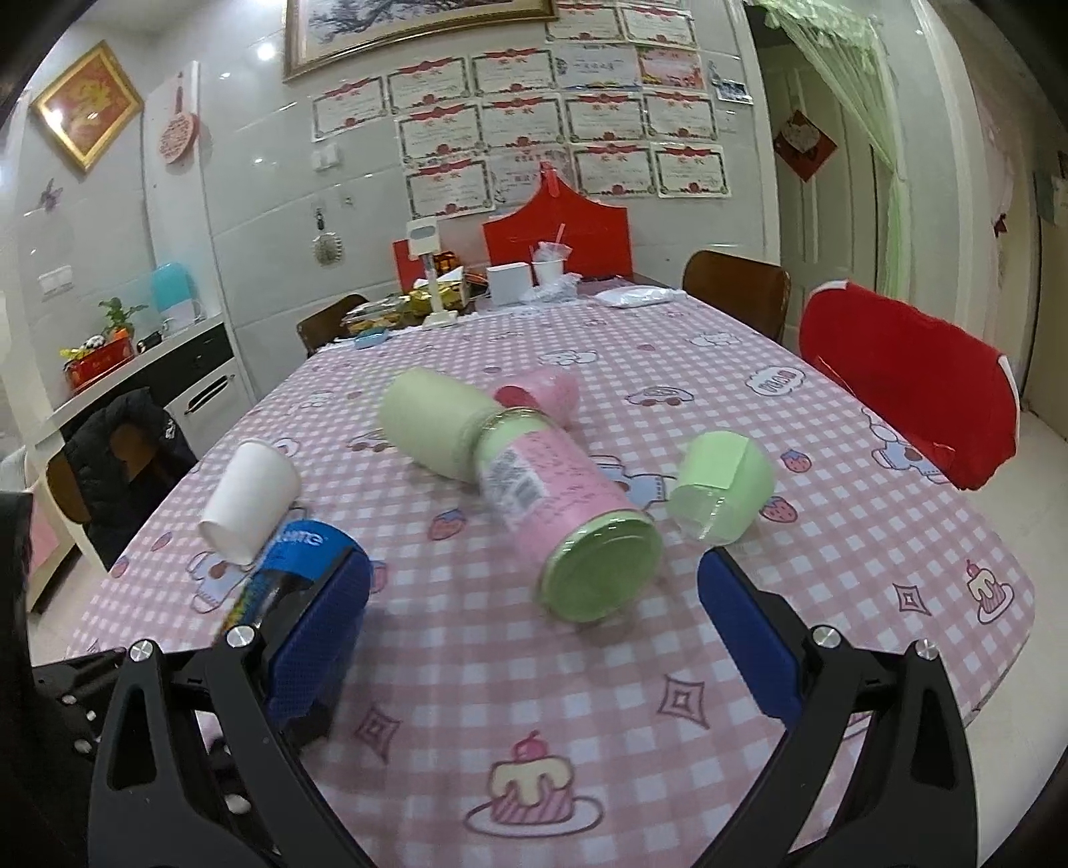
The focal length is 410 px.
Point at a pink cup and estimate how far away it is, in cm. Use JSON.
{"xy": [551, 390], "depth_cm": 34.4}
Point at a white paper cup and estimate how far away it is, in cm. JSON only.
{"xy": [257, 489], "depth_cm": 26.8}
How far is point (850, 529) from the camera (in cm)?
21.0
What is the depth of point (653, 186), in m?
1.148
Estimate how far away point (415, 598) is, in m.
0.226
